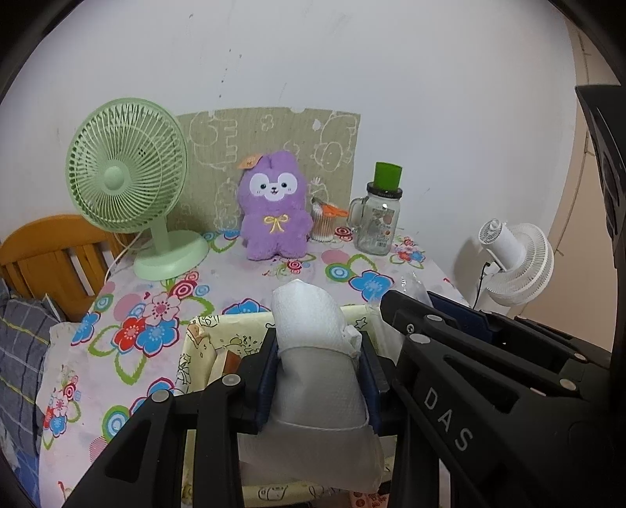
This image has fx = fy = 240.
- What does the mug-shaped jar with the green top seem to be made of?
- Clear glass
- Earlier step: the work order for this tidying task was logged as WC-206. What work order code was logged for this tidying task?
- The work order code was WC-206.
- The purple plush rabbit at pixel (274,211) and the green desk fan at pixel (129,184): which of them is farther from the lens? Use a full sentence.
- Between the purple plush rabbit at pixel (274,211) and the green desk fan at pixel (129,184), the more distant from the lens is the purple plush rabbit.
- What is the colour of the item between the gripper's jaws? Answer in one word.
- White
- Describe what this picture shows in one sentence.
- A black gripper holds a soft white item over a pale yellow basket on a table with a flowery cover, with a green fan, a purple plush toy and a jar with a green top behind it.
